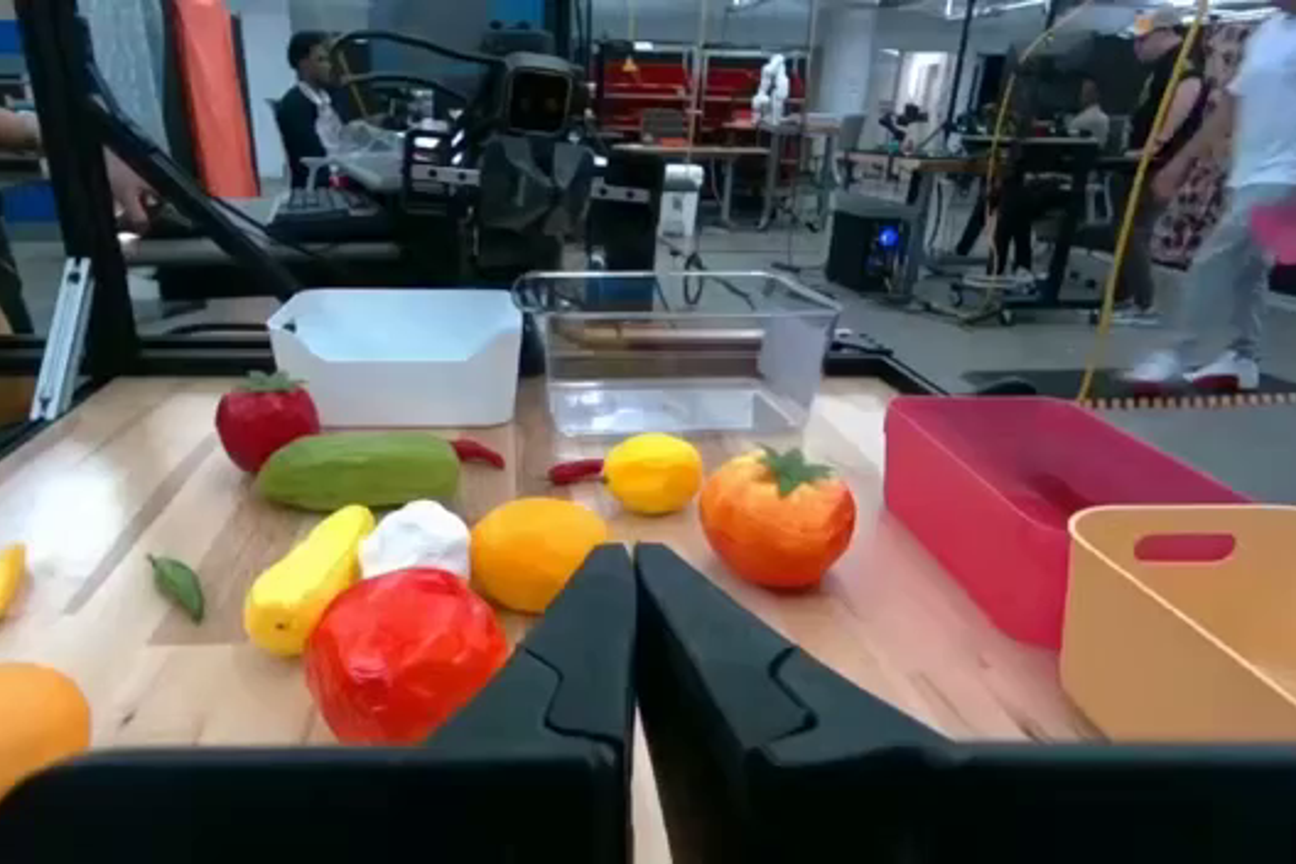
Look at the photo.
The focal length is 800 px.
If the arm picks up the orange-red toy tomato near 776,506 and sets it down on the red pepper near 482,452, is its sideways motion in the image leftward? Answer: yes
If I drag the orange-red toy tomato near 776,506 straight toward the red pepper near 482,452, which way does it move in the image, right or left? Answer: left
